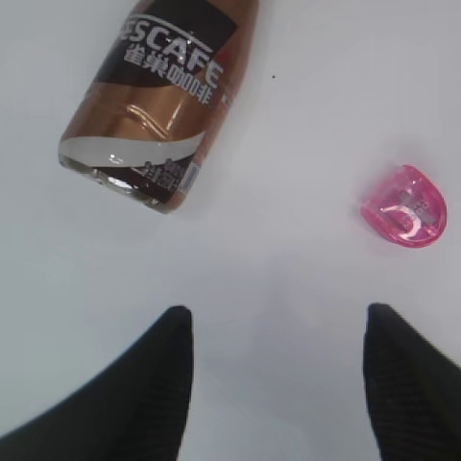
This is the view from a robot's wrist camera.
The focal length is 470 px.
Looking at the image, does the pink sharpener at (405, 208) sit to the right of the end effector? Yes.
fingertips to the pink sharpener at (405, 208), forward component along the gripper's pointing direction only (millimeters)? 131 millimeters.
